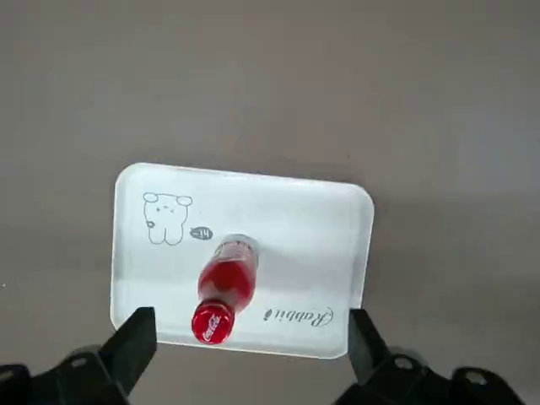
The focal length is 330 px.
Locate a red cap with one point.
(213, 325)
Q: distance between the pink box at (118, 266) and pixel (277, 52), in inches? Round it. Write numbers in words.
not visible
